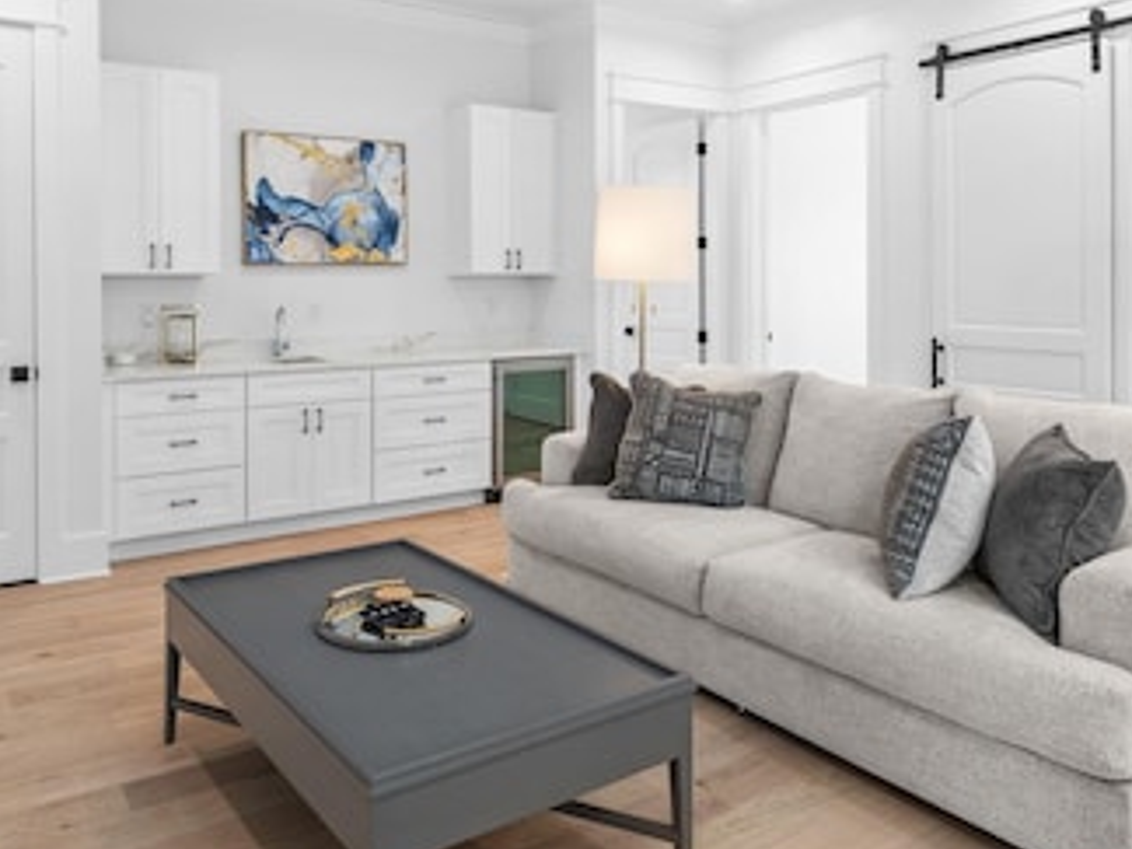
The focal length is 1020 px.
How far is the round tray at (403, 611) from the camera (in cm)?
239.3
